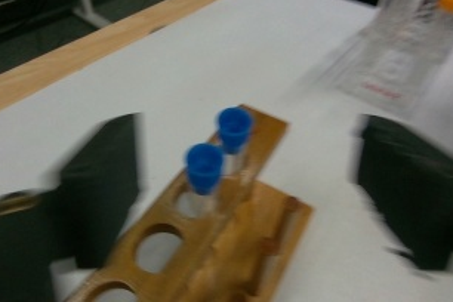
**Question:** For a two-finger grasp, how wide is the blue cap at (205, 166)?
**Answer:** 0.6 inches

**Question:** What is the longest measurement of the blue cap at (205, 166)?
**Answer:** 0.9 inches

